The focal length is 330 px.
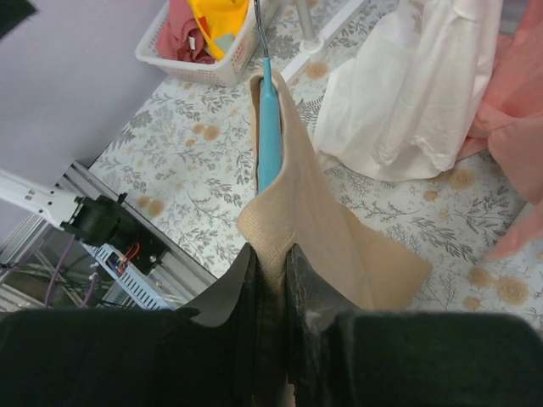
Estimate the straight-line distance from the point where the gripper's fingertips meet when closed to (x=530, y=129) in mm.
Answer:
323

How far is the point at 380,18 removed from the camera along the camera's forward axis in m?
0.715

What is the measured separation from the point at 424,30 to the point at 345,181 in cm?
32.2

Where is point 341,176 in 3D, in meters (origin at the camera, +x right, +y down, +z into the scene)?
(0.121, -0.055, 0.603)

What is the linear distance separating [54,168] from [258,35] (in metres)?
0.592

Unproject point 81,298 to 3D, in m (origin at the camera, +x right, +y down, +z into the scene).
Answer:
(-0.403, 0.192, 0.688)

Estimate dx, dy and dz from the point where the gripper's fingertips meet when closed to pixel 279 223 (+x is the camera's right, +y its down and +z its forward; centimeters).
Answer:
(0.3, -1.2, -0.9)

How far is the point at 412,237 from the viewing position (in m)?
0.527

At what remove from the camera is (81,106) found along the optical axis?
2.591 ft

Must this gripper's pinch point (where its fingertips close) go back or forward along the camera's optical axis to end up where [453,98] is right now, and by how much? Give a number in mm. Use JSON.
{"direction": "forward", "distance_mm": 173}

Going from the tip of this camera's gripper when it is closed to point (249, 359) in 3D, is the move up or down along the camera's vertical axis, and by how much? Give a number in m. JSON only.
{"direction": "down", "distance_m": 0.022}

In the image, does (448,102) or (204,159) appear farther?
(204,159)

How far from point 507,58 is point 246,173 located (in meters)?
0.457

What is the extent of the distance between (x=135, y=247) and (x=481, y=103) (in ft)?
2.098

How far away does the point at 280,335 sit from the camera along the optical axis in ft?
0.403

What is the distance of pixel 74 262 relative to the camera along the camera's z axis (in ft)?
2.396

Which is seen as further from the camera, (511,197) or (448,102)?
(511,197)

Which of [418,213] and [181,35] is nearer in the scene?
[418,213]

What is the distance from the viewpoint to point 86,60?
75.0cm

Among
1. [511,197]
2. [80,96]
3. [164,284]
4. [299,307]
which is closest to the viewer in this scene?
[299,307]

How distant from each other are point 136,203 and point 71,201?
0.599ft

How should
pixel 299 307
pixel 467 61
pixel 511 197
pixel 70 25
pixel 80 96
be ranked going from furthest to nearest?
1. pixel 80 96
2. pixel 70 25
3. pixel 511 197
4. pixel 467 61
5. pixel 299 307

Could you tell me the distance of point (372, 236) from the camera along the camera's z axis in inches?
20.68

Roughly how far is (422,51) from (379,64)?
0.378 metres

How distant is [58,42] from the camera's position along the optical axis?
2.280ft

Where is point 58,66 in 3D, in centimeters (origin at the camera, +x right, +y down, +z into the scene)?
(-47.0, -30.7, 71.6)

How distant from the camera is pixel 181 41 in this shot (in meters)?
0.760
